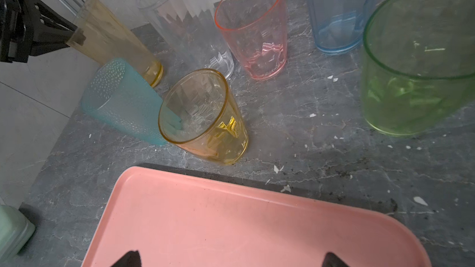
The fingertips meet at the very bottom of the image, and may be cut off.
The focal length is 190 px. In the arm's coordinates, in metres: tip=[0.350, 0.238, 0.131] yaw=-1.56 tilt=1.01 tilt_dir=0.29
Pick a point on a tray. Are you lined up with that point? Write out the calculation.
Tray: pixel (234, 245)
Going straight down, the gripper lands at: (275, 258)
Offset right in the picture ≈ -0.044 m
Offset up in the picture ≈ 0.012 m
Picture right, in the arm's axes = (cos(yaw), sin(yaw)) = (cos(-1.56), sin(-1.56)) = (0.011, -1.000)
Picture up, in the arm's axes = (-sin(yaw), cos(yaw)) = (1.000, 0.011)
Move = offset right × picture right + offset up × picture up = -0.044 × (0.011, -1.000) + 0.012 × (1.000, 0.011) = (0.012, 0.044) m
Target = tip + move = (0.350, 0.238) + (0.012, 0.044) = (0.362, 0.282) m
Length of the move = √(0.012² + 0.044²) = 0.046 m
Lined up (within 0.02 m)? 0.046 ≥ 0.02, so no
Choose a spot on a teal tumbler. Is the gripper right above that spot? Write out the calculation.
Teal tumbler: pixel (120, 100)
Going straight down, the gripper lands at: (275, 258)
Offset right in the picture ≈ -0.144 m
Offset up in the picture ≈ 0.158 m
Picture right, in the arm's axes = (cos(yaw), sin(yaw)) = (cos(-1.56), sin(-1.56)) = (0.011, -1.000)
Picture up, in the arm's axes = (-sin(yaw), cos(yaw)) = (1.000, 0.011)
Move = offset right × picture right + offset up × picture up = -0.144 × (0.011, -1.000) + 0.158 × (1.000, 0.011) = (0.156, 0.146) m
Target = tip + move = (0.350, 0.238) + (0.156, 0.146) = (0.506, 0.384) m
Length of the move = √(0.156² + 0.146²) = 0.214 m
Lined up (within 0.02 m)? 0.214 ≥ 0.02, so no
